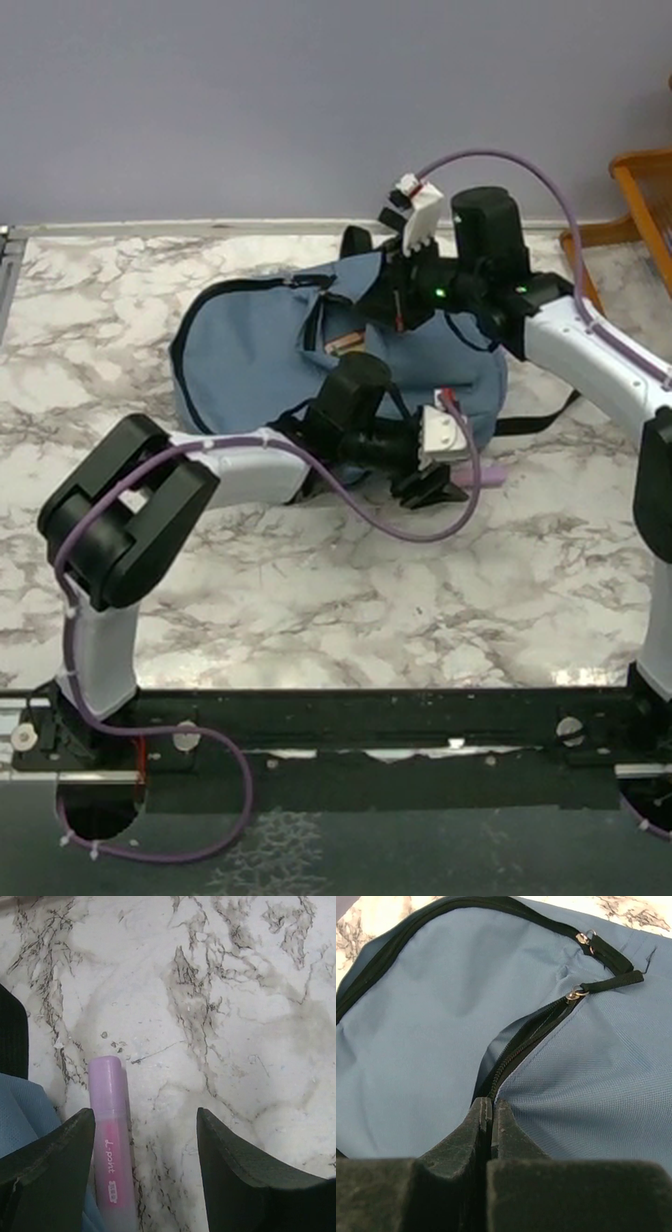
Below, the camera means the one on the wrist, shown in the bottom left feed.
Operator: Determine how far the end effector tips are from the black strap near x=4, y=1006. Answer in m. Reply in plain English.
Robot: Something like 0.191m.
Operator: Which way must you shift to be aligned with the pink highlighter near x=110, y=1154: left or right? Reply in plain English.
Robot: Hmm, left.
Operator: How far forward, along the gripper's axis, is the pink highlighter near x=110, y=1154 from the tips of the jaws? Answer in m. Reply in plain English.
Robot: Approximately 0.010m.
